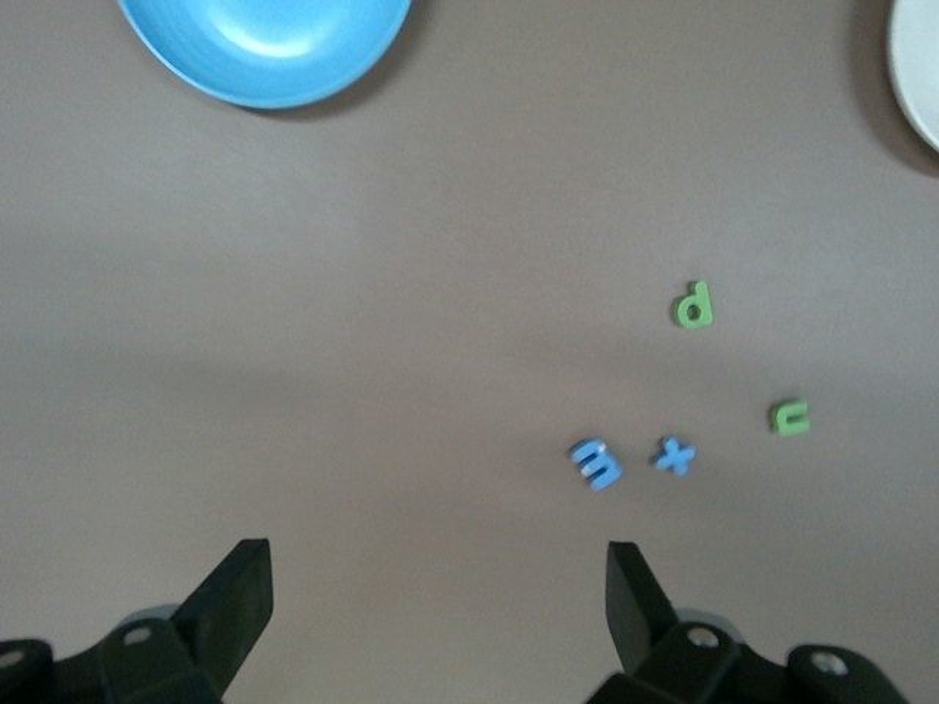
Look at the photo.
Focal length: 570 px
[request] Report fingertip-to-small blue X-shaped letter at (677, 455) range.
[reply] About 315 mm.
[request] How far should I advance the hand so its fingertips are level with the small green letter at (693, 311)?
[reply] About 263 mm.
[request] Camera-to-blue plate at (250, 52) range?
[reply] About 382 mm.
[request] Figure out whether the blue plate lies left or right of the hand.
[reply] Left.
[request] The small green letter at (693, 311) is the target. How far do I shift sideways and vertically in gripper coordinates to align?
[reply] Right 172 mm, up 74 mm.
